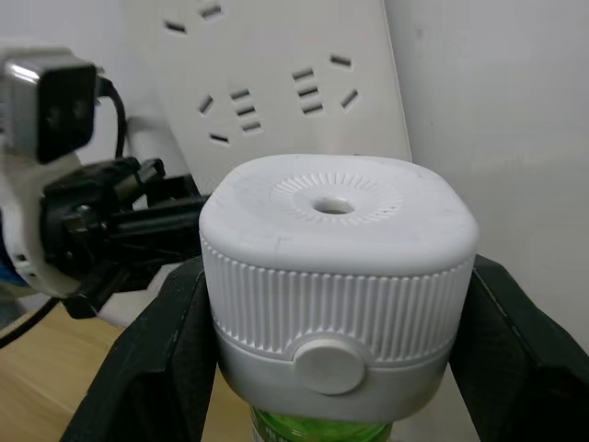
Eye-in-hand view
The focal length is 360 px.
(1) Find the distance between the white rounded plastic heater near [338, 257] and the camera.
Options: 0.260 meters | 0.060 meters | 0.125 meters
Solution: 0.060 meters
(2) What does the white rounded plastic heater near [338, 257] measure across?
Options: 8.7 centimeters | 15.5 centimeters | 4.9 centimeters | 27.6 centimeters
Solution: 4.9 centimeters
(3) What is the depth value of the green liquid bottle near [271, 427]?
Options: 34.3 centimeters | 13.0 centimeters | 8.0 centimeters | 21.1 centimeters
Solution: 8.0 centimeters
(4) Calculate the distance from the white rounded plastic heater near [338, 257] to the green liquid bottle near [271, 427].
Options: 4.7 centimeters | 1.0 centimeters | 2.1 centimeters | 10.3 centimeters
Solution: 4.7 centimeters
